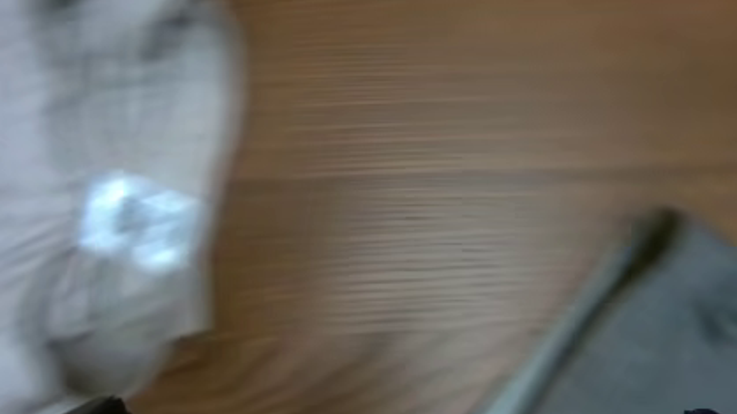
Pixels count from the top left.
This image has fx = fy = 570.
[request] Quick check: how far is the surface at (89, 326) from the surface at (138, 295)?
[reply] 0.028 m
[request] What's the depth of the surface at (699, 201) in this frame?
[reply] 0.331 m
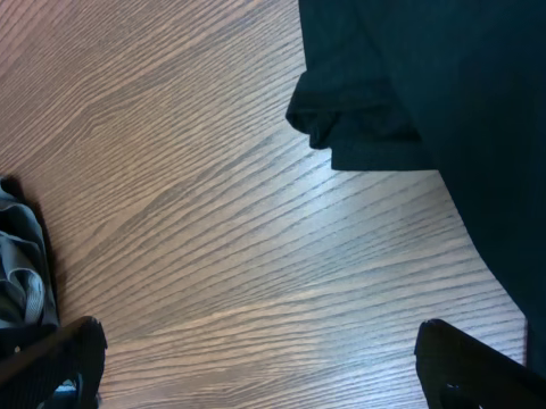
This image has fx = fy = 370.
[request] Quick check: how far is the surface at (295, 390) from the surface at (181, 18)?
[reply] 0.324 m
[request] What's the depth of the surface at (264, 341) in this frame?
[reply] 0.323 m
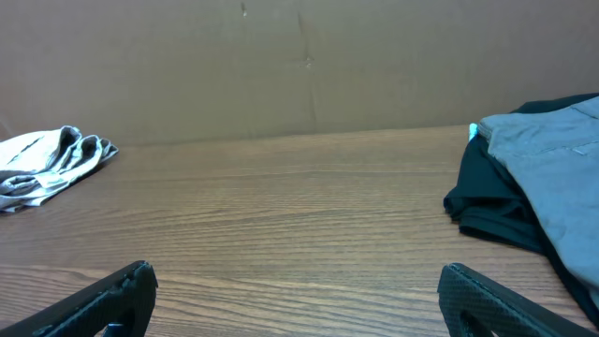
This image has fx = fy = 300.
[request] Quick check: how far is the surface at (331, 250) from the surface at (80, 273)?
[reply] 0.307 m
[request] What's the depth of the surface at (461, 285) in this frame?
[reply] 0.083 m
